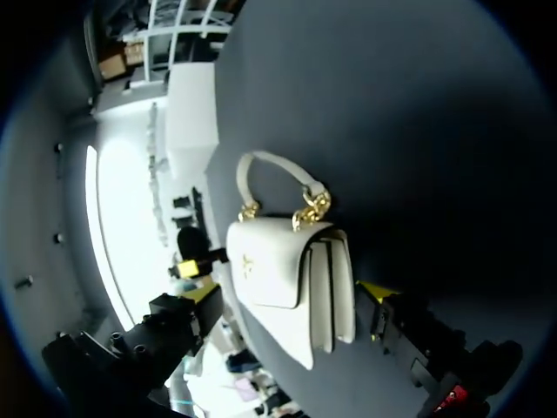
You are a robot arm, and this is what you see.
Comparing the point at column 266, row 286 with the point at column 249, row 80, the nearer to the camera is the point at column 266, row 286.
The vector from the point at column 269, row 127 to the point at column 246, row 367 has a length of 298.1 centimeters.
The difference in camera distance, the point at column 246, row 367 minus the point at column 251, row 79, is 176.2 centimeters.
